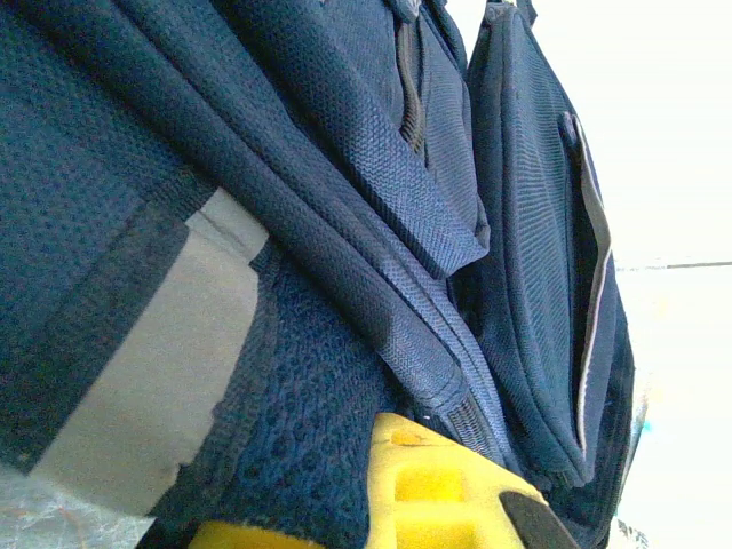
What is the distance between the camera and the point at x=151, y=86?
(A) 0.06 m
(B) 0.15 m
(C) 0.10 m
Answer:
(A)
What is the distance between the camera and the point at x=235, y=175?
(A) 0.03 m
(B) 0.02 m
(C) 0.05 m
(D) 0.07 m
Answer:
(D)
What is the distance between the camera and the point at x=251, y=137?
(A) 0.07 m
(B) 0.05 m
Answer:
(A)
